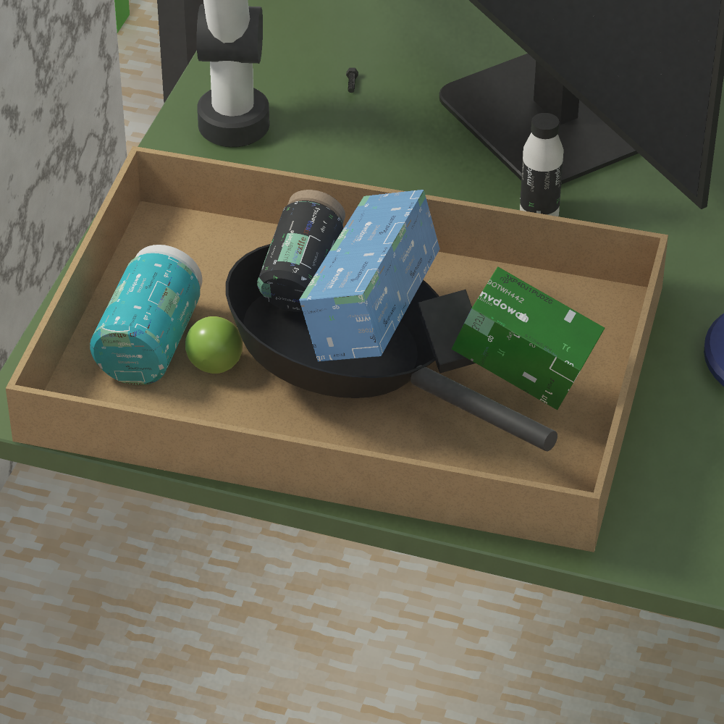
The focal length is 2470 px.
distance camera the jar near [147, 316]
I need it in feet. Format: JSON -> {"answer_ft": 8.3}
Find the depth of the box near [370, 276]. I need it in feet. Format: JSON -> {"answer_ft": 8.0}
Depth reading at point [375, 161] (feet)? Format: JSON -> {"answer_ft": 9.3}
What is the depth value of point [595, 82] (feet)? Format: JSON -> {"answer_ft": 9.0}
